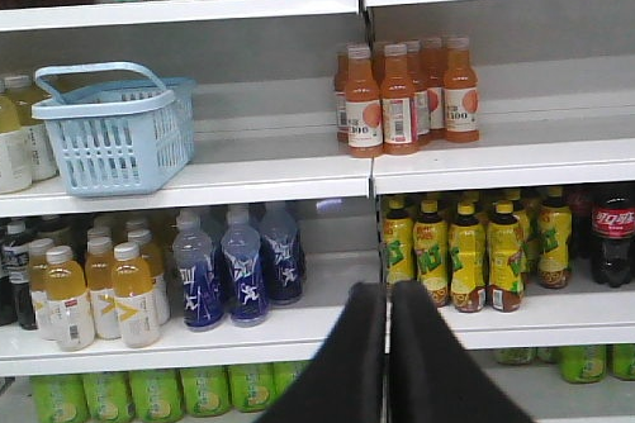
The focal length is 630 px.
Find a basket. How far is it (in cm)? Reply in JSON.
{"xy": [115, 128], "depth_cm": 96.5}
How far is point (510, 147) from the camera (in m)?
1.13
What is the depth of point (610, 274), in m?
1.21
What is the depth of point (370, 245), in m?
1.44
